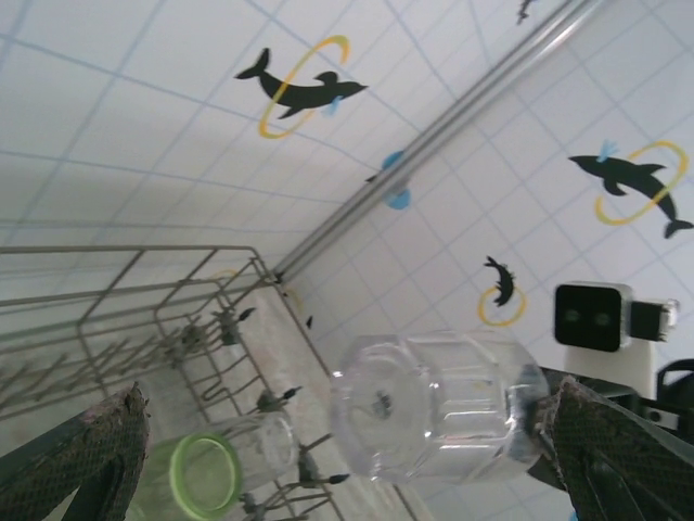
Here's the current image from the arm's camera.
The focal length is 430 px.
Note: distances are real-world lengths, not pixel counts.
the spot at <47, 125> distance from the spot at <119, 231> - 0.166 metres.
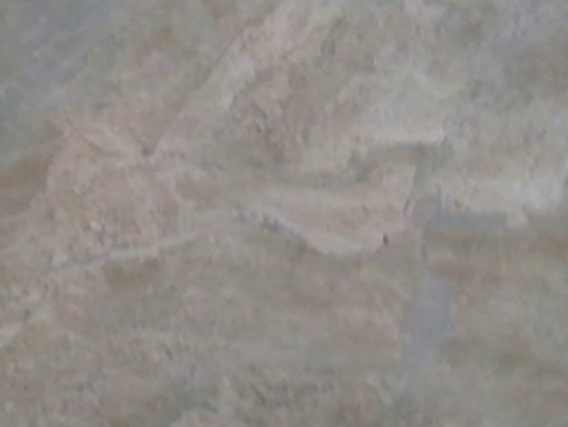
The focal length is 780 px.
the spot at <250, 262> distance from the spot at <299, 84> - 0.072 metres.
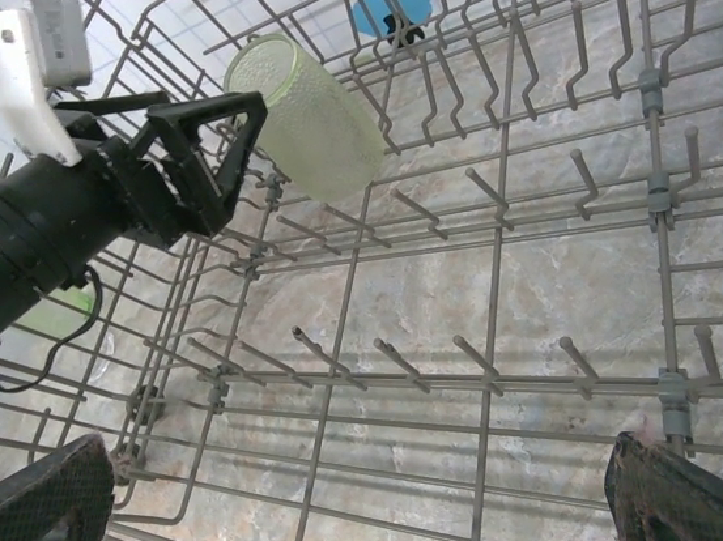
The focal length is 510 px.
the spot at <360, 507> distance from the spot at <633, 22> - 0.396 metres.
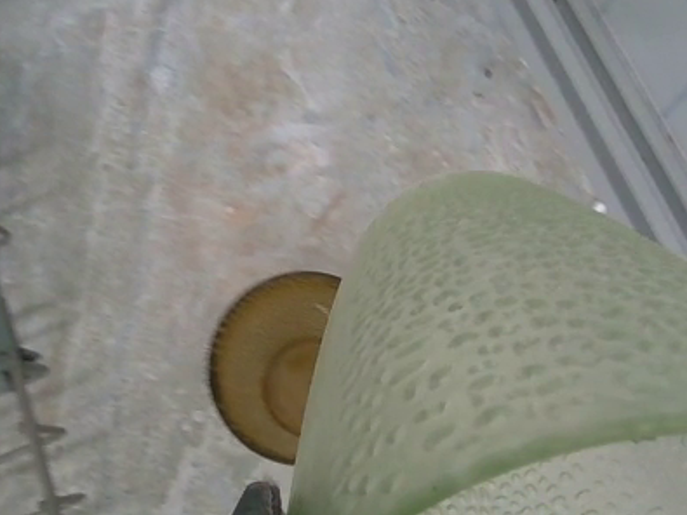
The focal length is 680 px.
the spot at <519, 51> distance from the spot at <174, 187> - 0.202 metres.
